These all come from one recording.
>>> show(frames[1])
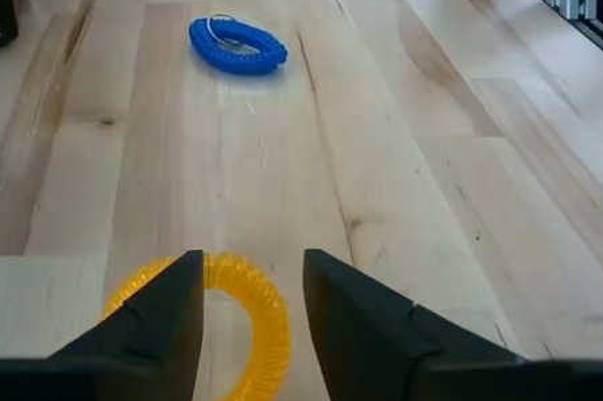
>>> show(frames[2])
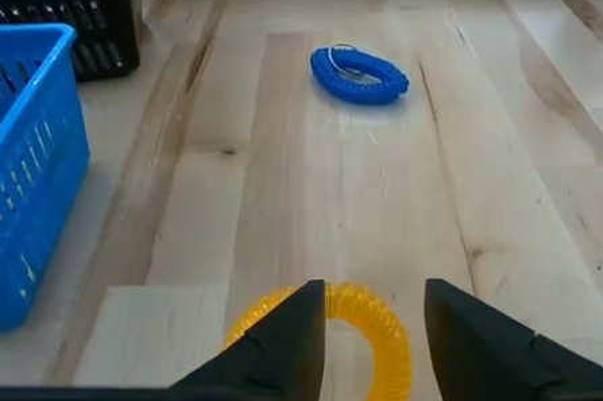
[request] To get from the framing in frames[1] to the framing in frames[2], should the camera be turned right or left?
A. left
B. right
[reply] A
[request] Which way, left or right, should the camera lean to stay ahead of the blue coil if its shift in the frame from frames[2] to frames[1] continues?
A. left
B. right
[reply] A
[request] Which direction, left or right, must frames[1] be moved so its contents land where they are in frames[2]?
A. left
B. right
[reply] B
